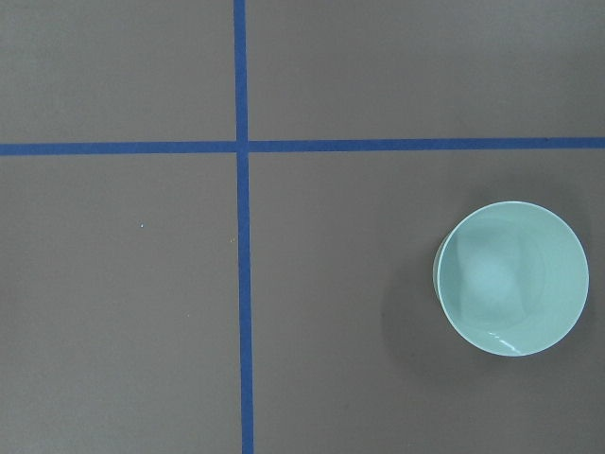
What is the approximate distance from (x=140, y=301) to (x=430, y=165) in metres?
0.28

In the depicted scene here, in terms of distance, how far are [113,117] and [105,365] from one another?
21.1 cm

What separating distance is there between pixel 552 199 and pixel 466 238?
3.41 inches

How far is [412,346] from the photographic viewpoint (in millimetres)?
382

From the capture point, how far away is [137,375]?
0.37m

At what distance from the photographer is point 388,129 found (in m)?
0.38

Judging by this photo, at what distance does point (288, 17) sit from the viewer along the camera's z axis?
15.02 inches

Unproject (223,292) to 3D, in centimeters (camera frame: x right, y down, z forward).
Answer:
(-6.8, 5.5, 37.7)

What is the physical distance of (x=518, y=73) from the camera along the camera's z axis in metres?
0.39

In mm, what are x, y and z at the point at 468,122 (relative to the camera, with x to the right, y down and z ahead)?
(146, -94, 386)

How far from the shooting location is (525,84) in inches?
15.27

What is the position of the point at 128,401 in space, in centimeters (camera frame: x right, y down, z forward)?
(-14.8, 14.7, 37.2)

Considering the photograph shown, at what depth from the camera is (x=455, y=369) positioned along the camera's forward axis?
0.38 metres

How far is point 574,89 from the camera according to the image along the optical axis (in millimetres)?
389

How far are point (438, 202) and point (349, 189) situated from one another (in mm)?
79

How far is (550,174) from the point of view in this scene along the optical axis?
0.39m

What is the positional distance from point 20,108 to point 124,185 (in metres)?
0.11

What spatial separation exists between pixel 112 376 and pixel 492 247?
0.34 m
